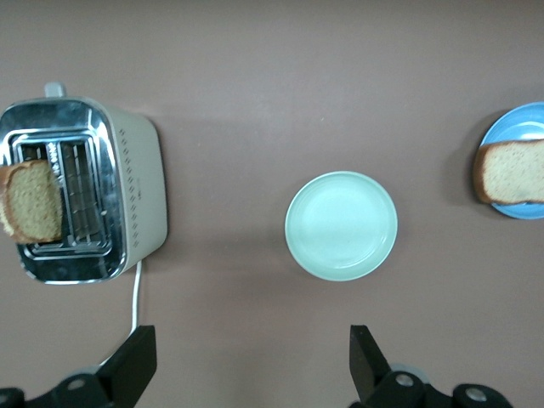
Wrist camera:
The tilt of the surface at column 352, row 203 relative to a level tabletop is 2°.
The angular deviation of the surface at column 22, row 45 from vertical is 90°.
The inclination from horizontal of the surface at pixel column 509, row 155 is 9°.
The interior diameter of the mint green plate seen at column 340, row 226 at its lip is 19 cm.
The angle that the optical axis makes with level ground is 82°.
